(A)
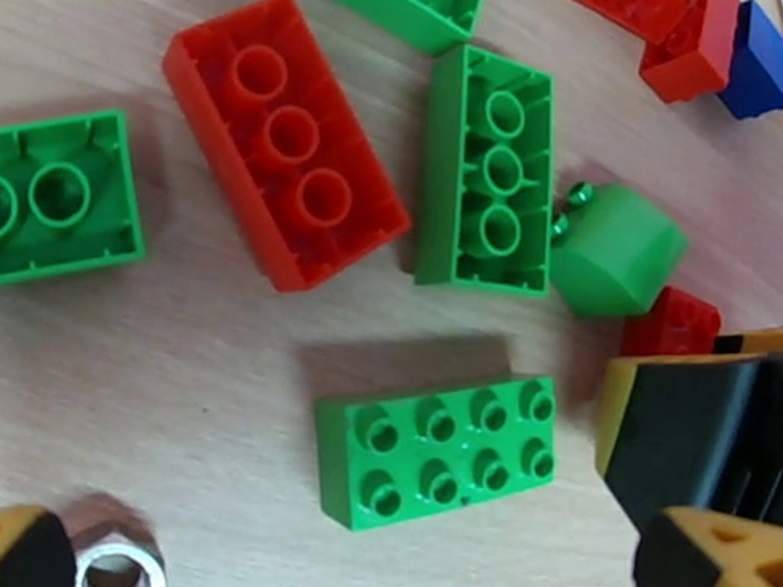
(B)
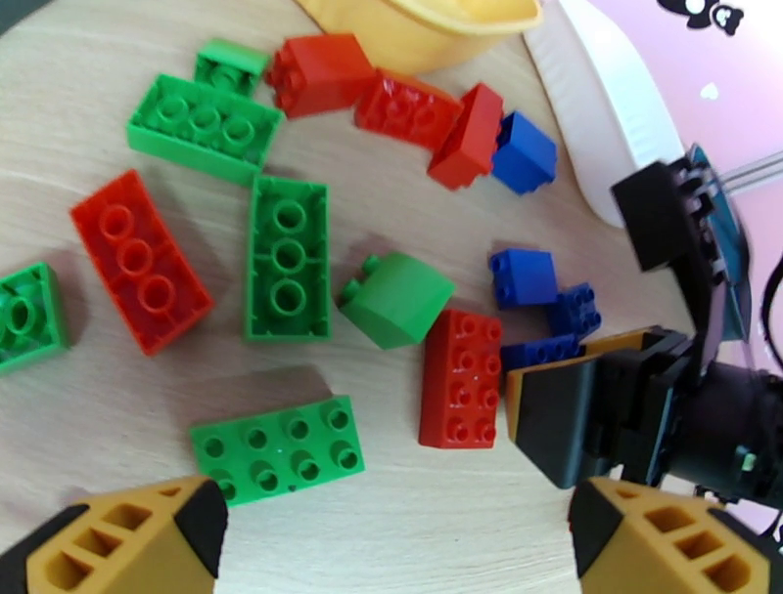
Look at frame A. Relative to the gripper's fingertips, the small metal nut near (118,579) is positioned 5.8 cm left, 5.4 cm down and 2.6 cm forward.
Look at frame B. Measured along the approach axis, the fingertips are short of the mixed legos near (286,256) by 9.0 cm.
